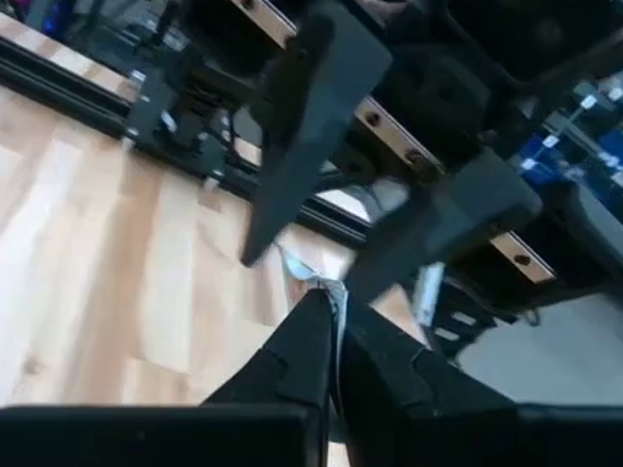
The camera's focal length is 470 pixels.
Euclidean the surface at x=21, y=309–the surface at x=456, y=52: 30 cm
the surface at x=395, y=34/the surface at x=70, y=327 farther from lens: The surface at x=70, y=327
the surface at x=176, y=219 depth beyond the surface at x=456, y=240: 32 cm
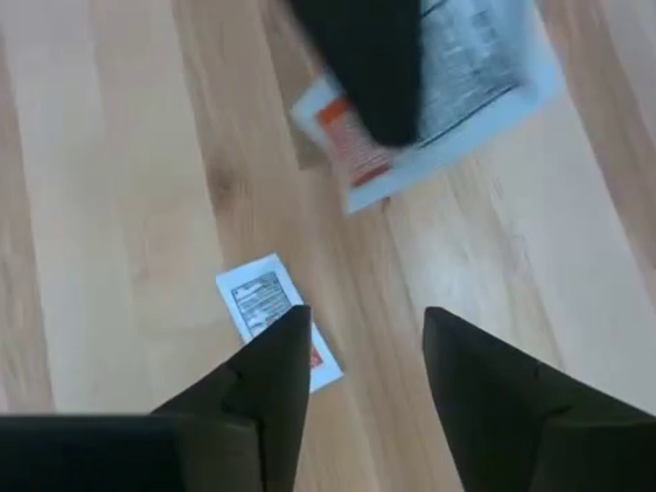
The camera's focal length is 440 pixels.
Euclidean the surface at x=196, y=409–the surface at x=509, y=135: 19 cm
the surface at x=196, y=409/the surface at x=212, y=123 farther from lens: The surface at x=212, y=123
